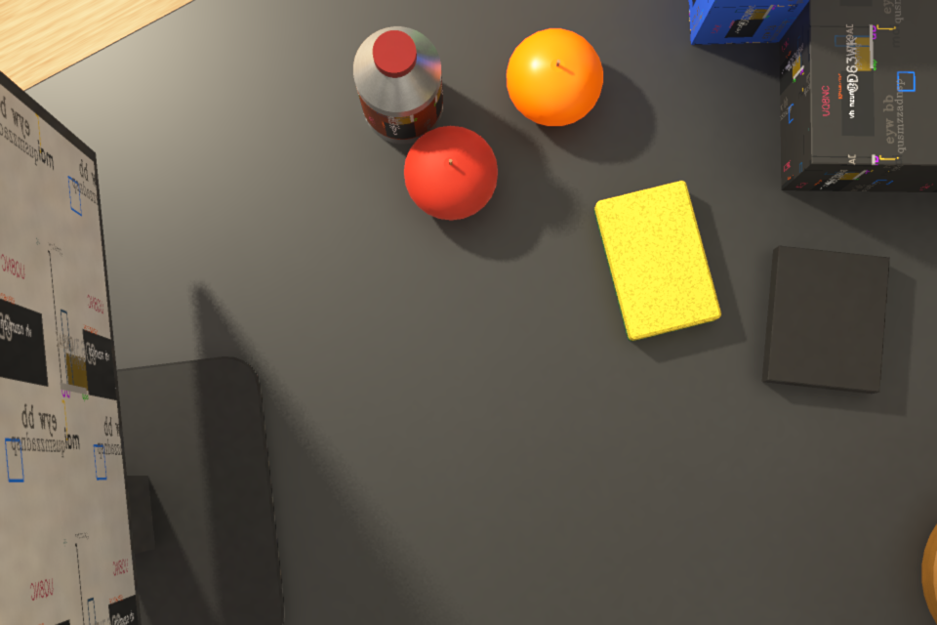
Give the depth of the bottle @ (399, 84) relative to the camera.
A. 98.9 cm B. 55.4 cm
A
Find the distance between the spot at pixel (152, 579) and the camera.
A. 197.0 cm B. 106.0 cm
B
Between the sponge @ (657, 261) and the spot at pixel (129, 407), how far is it?
A. 158.7 cm B. 310.6 cm C. 81.1 cm D. 41.4 cm
D
what depth is the sponge @ (657, 261) at
A. 64.1 cm B. 179.5 cm C. 300.5 cm D. 107.3 cm
D
Given 80 cm, is the spot at pixel (700, 8) nearer the camera than that?
A. No B. Yes
A
how far is the spot at pixel (872, 309) from the bottle @ (399, 84) in real life
A. 39.4 cm B. 20.9 cm
A
I'd like the distance from the camera to the spot at pixel (129, 407).
A. 179.1 cm B. 107.4 cm
B
distance camera the spot at pixel (498, 371)
A. 52.8 cm B. 25.6 cm C. 108.8 cm
C
